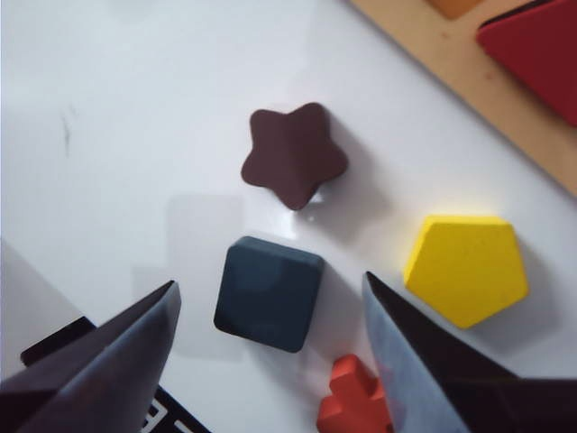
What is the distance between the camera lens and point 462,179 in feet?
0.411

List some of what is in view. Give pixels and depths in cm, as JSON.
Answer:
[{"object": "yellow pentagon", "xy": [465, 266], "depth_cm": 12.5}, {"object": "dark brown star", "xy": [295, 152], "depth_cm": 13.0}, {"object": "cube", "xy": [270, 292], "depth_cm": 14.0}]

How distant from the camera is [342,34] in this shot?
0.128 metres

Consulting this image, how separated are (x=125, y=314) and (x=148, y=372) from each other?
1.4cm

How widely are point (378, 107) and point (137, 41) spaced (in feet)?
0.287

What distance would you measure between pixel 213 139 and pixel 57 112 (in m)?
0.065

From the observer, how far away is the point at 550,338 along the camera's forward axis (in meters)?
0.134

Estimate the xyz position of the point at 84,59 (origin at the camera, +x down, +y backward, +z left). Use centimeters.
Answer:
(-5.7, -15.2, 7.7)

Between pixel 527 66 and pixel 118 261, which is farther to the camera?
pixel 118 261

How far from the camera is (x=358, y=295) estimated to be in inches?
5.86

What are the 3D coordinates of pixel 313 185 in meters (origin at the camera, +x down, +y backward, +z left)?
(-0.010, -0.132, -0.006)

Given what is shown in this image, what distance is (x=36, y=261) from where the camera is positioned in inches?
6.89

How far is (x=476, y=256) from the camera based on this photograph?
0.404 feet

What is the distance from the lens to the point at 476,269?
4.89 inches

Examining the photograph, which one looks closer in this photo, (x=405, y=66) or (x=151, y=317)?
(x=151, y=317)

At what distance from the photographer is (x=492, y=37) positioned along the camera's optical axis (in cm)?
10.1

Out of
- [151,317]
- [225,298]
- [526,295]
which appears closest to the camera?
[151,317]
